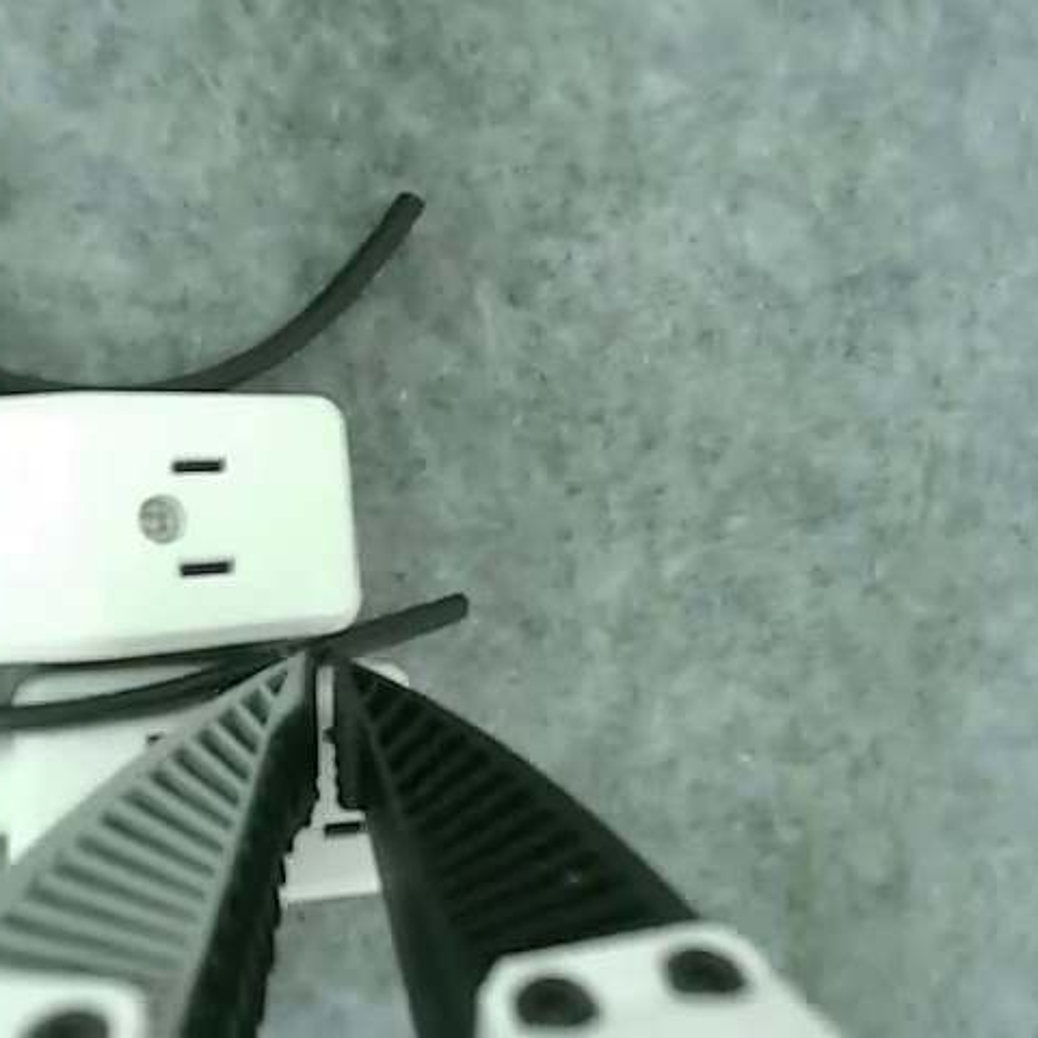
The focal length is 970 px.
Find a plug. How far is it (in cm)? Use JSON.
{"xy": [63, 528], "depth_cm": 11.0}
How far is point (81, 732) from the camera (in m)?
0.120
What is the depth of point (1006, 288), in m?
0.207
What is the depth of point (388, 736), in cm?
11.1
